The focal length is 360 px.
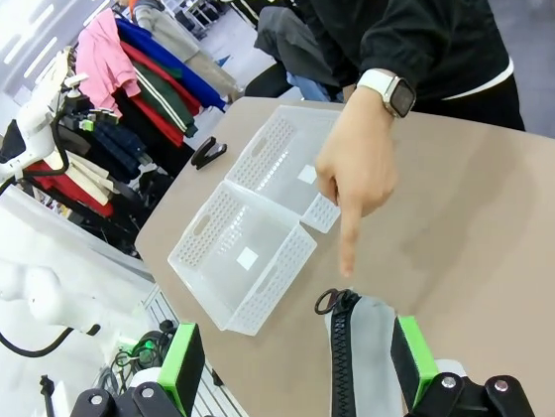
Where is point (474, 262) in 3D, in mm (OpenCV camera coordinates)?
(253, 68, 413)

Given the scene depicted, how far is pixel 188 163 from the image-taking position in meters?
1.15

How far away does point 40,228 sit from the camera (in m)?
1.73

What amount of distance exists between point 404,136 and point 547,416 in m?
0.50

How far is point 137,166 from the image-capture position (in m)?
2.08

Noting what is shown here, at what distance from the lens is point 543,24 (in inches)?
63.14

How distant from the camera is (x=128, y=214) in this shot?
256.7cm

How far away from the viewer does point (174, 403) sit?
89 millimetres

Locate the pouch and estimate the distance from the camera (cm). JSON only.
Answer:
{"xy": [366, 368], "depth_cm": 43.2}

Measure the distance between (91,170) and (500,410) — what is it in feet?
7.13

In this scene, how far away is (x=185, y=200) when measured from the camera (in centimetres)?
102.1

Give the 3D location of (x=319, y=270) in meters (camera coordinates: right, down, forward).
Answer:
(0.068, 0.100, 0.573)

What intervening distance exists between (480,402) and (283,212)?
0.53 m

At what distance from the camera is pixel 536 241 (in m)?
0.37

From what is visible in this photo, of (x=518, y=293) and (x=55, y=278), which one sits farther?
(x=55, y=278)

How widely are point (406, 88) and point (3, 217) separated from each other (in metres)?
2.03

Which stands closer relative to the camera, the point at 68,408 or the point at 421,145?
the point at 421,145

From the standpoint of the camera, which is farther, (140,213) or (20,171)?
(140,213)
